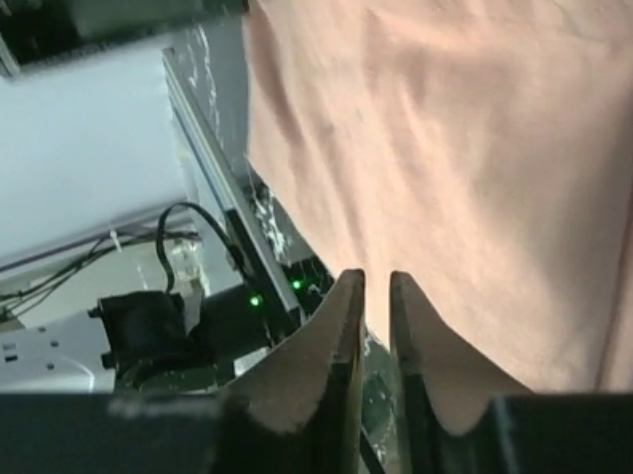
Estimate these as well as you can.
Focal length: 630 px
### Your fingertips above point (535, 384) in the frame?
Yes

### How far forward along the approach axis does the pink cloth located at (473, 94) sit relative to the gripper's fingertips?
0.038 m

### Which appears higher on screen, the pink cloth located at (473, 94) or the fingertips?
The pink cloth located at (473, 94)

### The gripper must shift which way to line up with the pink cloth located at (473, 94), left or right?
Right

